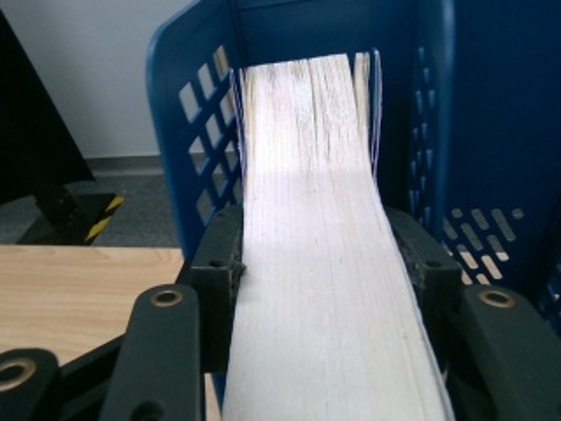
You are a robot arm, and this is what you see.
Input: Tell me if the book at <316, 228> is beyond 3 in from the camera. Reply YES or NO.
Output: YES.
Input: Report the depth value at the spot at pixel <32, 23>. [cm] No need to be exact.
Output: 133 cm.
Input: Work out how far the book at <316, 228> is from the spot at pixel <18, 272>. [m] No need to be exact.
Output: 0.50 m.
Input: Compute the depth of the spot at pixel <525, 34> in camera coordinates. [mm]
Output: 160 mm.
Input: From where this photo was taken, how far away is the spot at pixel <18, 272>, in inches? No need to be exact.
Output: 18 in.
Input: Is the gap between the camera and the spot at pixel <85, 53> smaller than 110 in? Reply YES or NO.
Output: YES.
